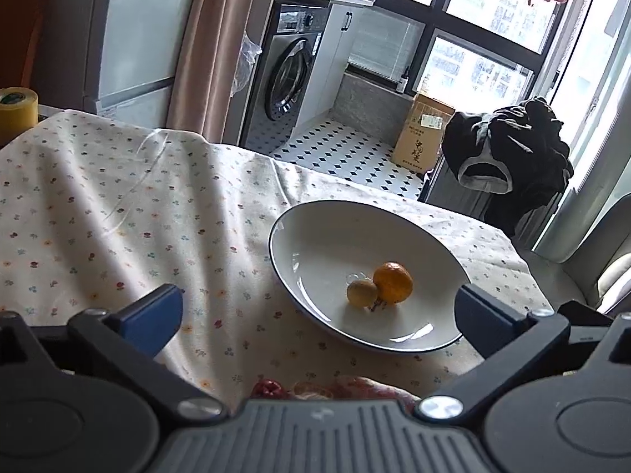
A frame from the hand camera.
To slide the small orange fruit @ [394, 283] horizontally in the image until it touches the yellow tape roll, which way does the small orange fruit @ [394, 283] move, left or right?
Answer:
Left.
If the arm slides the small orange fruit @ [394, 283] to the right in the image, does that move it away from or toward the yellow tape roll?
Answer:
Away from.
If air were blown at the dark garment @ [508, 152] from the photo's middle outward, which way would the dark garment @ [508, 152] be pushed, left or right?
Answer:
Right.
